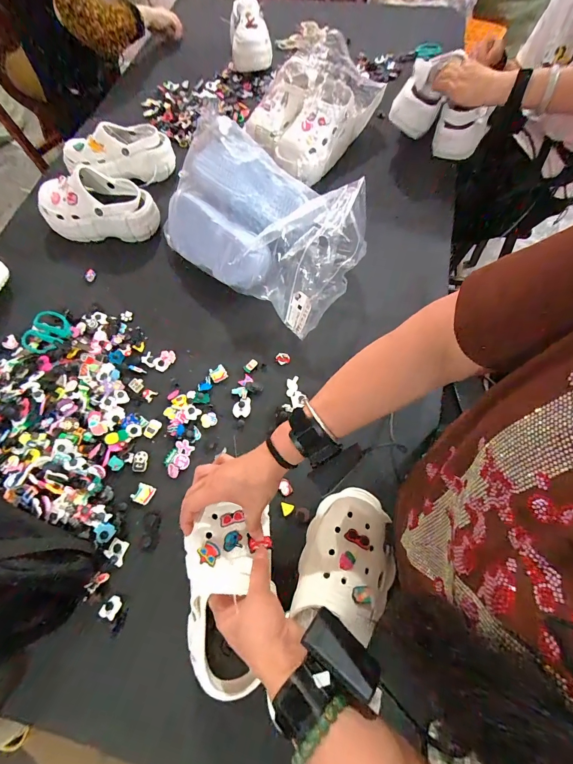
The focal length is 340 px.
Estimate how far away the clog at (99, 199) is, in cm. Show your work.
Opposite edges: (37, 206), (157, 206)
True span ~ 25.2 cm
Span in the image = 157 - 37 = 120 px
Distance from the camera = focal length * true span / span in the image = 340 * 25.2 / 120 = 71.4 cm
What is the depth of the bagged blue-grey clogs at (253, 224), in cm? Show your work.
Opposite edges: (178, 175), (362, 258)
True span ~ 38.2 cm
Span in the image = sqrt((362 - 178)**2 + (258 - 175)**2) = 202 px
Distance from the camera = focal length * true span / span in the image = 340 * 38.2 / 202 = 64.3 cm
